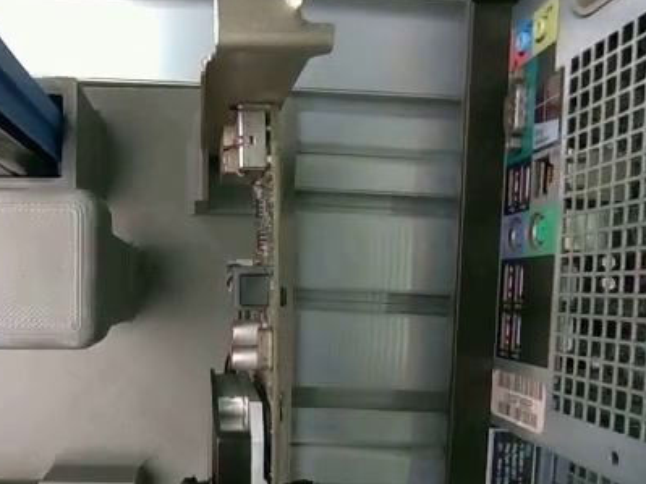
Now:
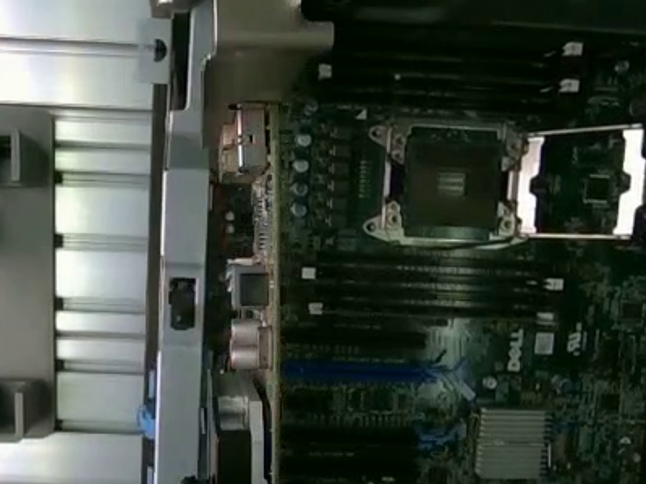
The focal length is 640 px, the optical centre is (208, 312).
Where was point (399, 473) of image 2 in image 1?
out of view
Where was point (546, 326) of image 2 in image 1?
out of view
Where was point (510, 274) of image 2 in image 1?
out of view
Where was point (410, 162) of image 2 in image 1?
out of view
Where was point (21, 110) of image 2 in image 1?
hidden
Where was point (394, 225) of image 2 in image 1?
out of view
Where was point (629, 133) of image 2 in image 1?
out of view
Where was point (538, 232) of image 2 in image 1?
out of view
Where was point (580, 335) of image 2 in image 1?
out of view
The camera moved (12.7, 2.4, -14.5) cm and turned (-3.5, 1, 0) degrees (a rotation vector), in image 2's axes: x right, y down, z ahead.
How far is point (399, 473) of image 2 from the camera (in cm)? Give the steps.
In image 1: out of view, so can't triangulate
Depth by eye ≈ 40.3 cm
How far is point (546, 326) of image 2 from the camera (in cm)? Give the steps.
In image 1: out of view, so can't triangulate
Depth by eye ≈ 39.5 cm
